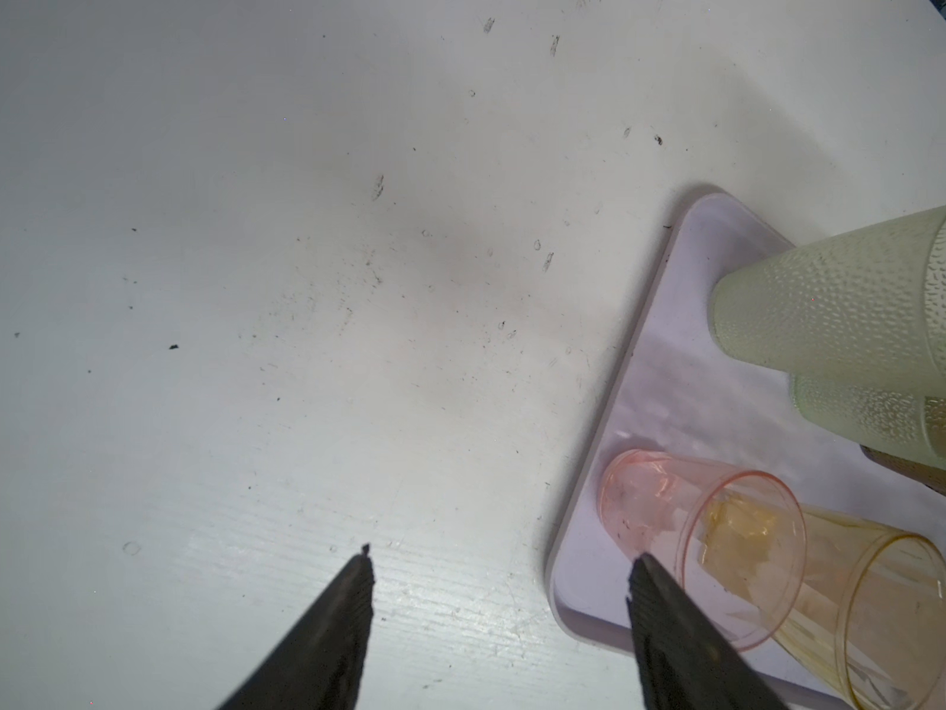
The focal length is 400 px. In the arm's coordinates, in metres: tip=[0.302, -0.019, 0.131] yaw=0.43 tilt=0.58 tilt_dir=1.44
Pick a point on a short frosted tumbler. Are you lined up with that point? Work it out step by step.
Short frosted tumbler: pixel (894, 306)
Where the gripper would land: (418, 453)
Gap right in the image ≈ 0.181 m
Gap up in the image ≈ 0.067 m
Image right, in the arm's axes = (cos(yaw), sin(yaw)) = (cos(0.43), sin(0.43)) = (0.909, 0.417)
Image up, in the arm's axes = (-sin(yaw), cos(yaw)) = (-0.417, 0.909)
Move = gap right · image right + gap up · image up = 0.181 · (0.909, 0.417) + 0.067 · (-0.417, 0.909) = (0.137, 0.136) m
Goal = tip + move = (0.302, -0.019) + (0.137, 0.136) = (0.439, 0.117) m
Distance to move = √(0.137² + 0.136²) = 0.193 m
Lined up (within 0.02 m)? 0.193 ≥ 0.02, so no
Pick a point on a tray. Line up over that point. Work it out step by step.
Tray: pixel (693, 403)
Where the gripper would land: (418, 453)
Gap right in the image ≈ 0.180 m
Gap up in the image ≈ 0.018 m
Image right, in the arm's axes = (cos(yaw), sin(yaw)) = (cos(0.43), sin(0.43)) = (0.909, 0.417)
Image up, in the arm's axes = (-sin(yaw), cos(yaw)) = (-0.417, 0.909)
Move = gap right · image right + gap up · image up = 0.180 · (0.909, 0.417) + 0.018 · (-0.417, 0.909) = (0.156, 0.091) m
Goal = tip + move = (0.302, -0.019) + (0.156, 0.091) = (0.458, 0.072) m
Distance to move = √(0.156² + 0.091²) = 0.181 m
Lined up before the move (within 0.02 m)? 0.181 ≥ 0.02, so no
